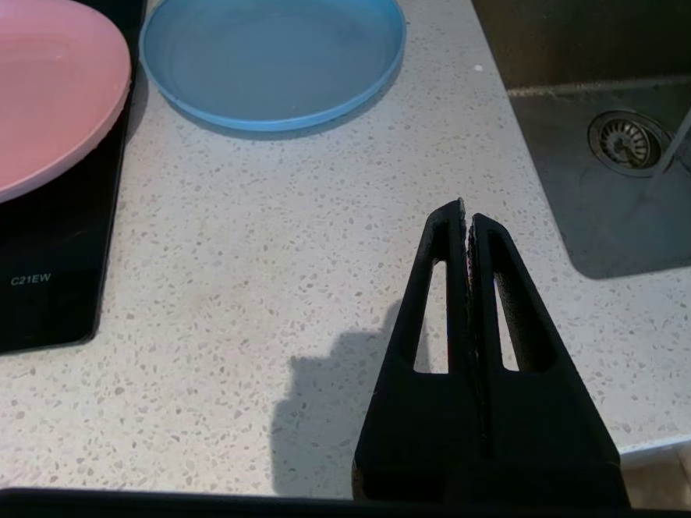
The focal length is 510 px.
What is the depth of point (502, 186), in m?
0.345
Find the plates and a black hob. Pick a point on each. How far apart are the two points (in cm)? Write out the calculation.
Plates: at (272, 42), depth ≈ 40.4 cm
Black hob: at (6, 285), depth ≈ 28.2 cm
Gap in the image plane ≈ 21.8 cm
Depth gap = 40.4 - 28.2 = 12.2 cm
Distance = sqrt(gap in the image plane^2 + depth gap^2) = sqrt(21.8^2 + 12.2^2) = 25.0 cm
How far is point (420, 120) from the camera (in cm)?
37.2
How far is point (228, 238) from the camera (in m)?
0.308
